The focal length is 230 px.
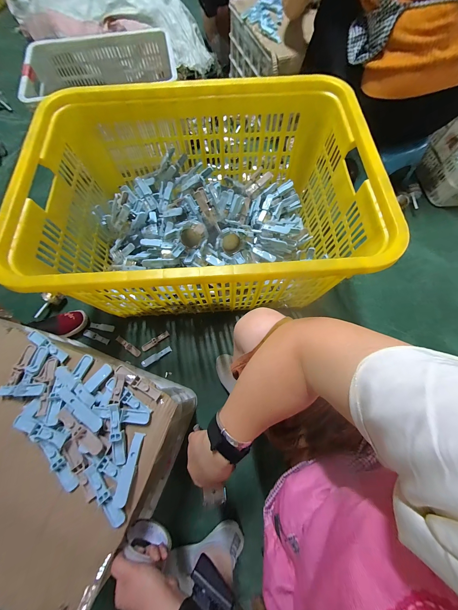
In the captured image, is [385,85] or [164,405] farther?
[385,85]

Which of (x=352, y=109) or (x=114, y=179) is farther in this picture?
(x=114, y=179)

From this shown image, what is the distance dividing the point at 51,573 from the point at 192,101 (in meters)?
1.047

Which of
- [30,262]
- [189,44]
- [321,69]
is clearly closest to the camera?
[30,262]

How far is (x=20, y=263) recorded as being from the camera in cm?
45.4

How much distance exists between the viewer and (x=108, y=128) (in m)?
0.693

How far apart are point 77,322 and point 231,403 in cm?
69.6

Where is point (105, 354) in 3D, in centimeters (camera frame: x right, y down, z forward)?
(-40.2, 16.2, 73.0)

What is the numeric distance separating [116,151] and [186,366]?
29.94 inches

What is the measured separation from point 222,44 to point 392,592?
2.154 meters

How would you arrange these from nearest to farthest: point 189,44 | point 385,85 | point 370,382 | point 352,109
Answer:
point 370,382 → point 352,109 → point 385,85 → point 189,44

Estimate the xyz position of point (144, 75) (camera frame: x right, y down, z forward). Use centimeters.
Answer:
(-39.3, -107.2, 105.1)

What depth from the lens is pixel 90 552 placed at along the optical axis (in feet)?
1.221

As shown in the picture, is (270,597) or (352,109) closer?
(270,597)

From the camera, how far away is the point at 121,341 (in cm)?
77.0

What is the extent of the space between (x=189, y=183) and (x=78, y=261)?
40.4 centimetres

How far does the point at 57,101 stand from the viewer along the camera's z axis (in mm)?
557

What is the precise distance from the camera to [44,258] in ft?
1.729

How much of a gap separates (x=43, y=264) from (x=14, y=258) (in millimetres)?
75

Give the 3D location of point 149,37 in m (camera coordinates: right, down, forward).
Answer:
(-0.332, -1.118, 0.940)

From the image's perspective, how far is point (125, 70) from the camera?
1027 millimetres

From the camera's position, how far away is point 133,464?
1.240 feet

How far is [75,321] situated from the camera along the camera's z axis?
758mm
